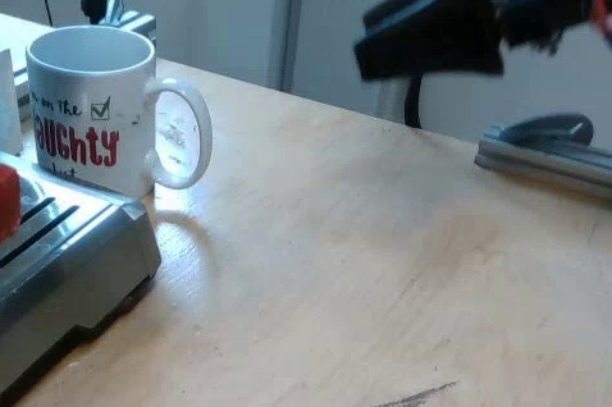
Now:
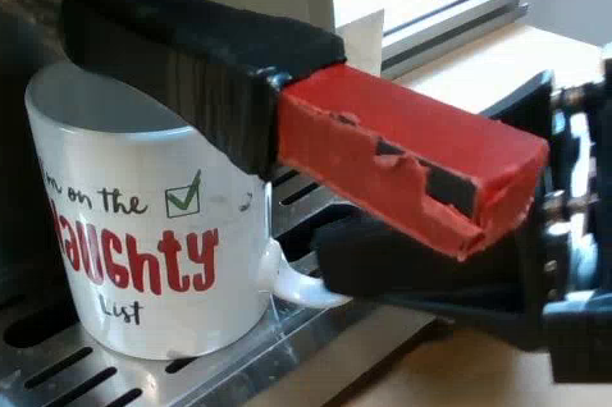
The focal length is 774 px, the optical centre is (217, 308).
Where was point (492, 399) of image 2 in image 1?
[134, 388]
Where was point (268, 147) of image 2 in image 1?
out of view
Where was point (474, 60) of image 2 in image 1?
hidden
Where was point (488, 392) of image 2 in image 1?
[130, 382]
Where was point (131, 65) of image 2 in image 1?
out of view
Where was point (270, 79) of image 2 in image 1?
out of view
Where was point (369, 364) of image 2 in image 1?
[16, 375]
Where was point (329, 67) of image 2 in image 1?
out of view
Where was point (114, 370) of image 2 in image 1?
out of view
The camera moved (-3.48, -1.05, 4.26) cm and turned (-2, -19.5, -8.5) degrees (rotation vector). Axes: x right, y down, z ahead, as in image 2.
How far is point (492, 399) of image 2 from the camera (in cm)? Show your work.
Same point in image 1: (134, 388)
Lens distortion: small
Corrected for the turn = (134, 388) rotated by (2, 19.5, 8.5) degrees = (391, 368)
Parallax in x = 391 - 492 = -101 px
Pixels from centre = 391 - 217 = 174 px
Depth = (focal length * move right - pixels from centre * move ahead) / parallax = (774 * (-3.48) - 174 * 4.26) / (-101) = (-2693.52 - 741.24) / (-101) = -3434.76 / (-101) = 34.0 cm
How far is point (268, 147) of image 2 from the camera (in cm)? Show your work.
Same point in image 1: out of view, so can't triangulate
Estimated depth ≈ 15.3 cm
